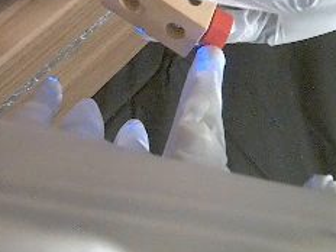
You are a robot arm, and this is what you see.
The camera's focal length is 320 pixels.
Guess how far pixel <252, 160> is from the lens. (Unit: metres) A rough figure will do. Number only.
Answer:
0.67
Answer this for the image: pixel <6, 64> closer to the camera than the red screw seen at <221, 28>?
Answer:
no
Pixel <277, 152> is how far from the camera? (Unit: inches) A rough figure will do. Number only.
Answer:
27
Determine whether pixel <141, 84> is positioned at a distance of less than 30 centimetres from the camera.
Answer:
no
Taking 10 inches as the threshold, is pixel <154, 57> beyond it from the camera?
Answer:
yes
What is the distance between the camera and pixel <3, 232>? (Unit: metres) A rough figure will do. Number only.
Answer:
0.06
